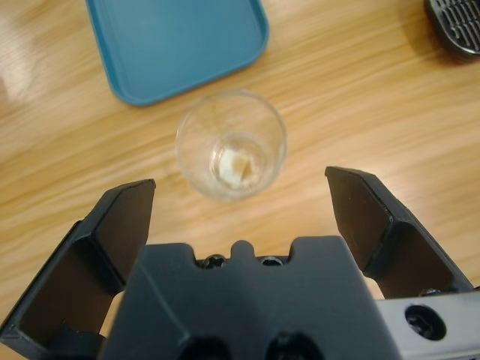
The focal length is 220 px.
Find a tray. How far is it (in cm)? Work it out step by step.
Position in the image: (162, 48)
Edges: (100, 52), (262, 52)
Apparent size = 262 - 100 = 162 px
Physical size ≈ 17.1 cm
Depth = focal length * physical size / apparent size = 220 * 17.1 / 162 = 23.2 cm
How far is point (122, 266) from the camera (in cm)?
8.7
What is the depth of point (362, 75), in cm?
21.4
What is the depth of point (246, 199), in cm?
22.3
